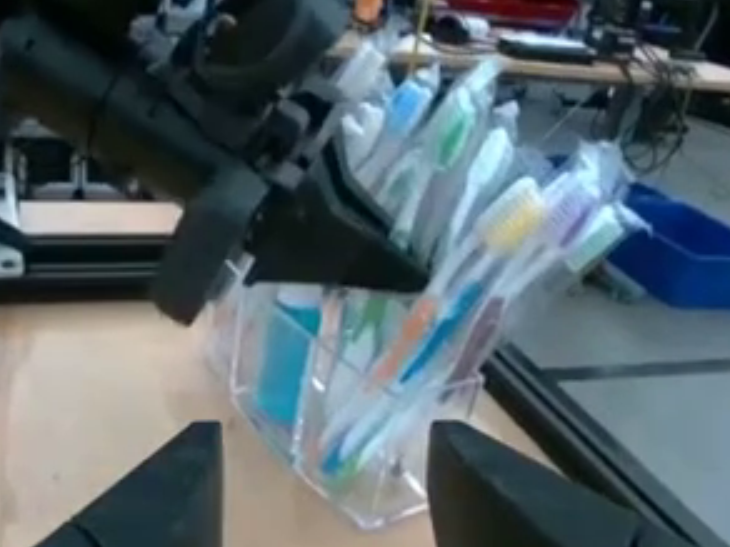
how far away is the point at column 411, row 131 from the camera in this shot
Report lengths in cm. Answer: 40.3 cm from the camera.
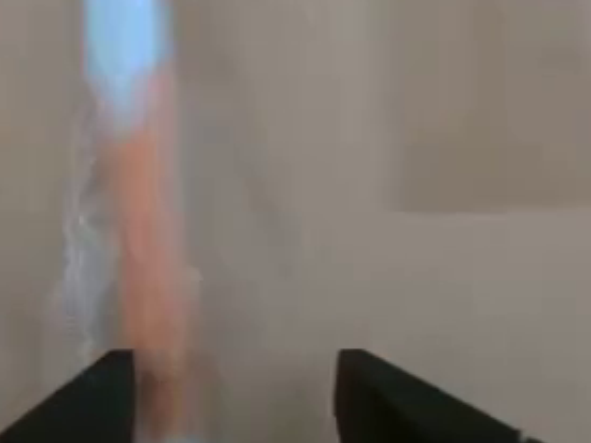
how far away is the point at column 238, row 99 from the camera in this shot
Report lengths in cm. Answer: 13.2 cm from the camera.
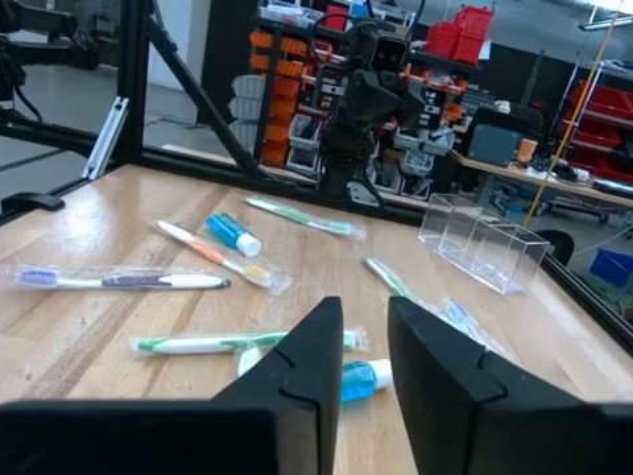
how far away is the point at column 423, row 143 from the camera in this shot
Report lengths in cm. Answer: 225.1 cm from the camera.
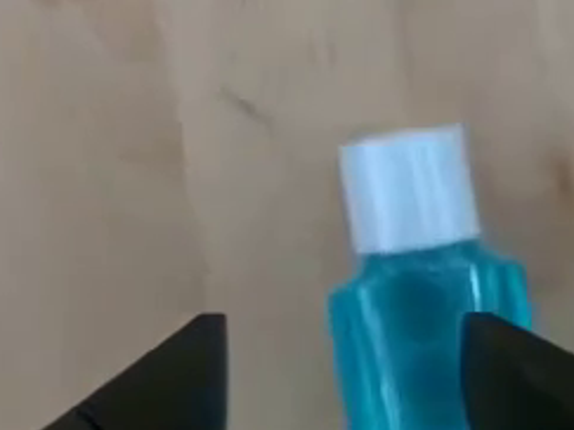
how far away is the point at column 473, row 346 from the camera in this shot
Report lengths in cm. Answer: 10.2 cm from the camera.
